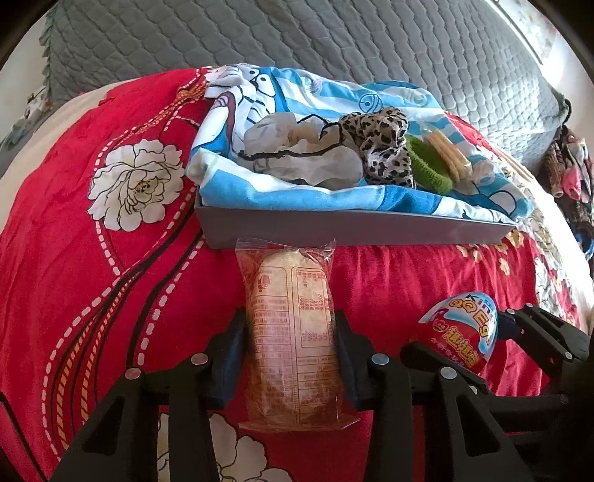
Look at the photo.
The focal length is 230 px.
point <208, 227> depth value (inches) = 5
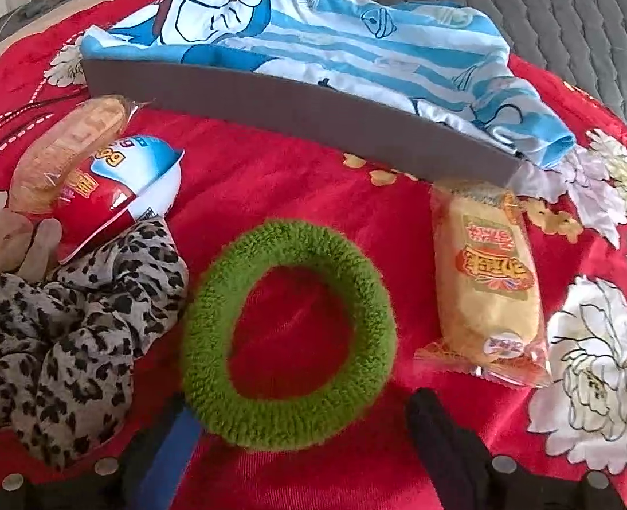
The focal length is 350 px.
point <86, 376> depth value (inches) = 3
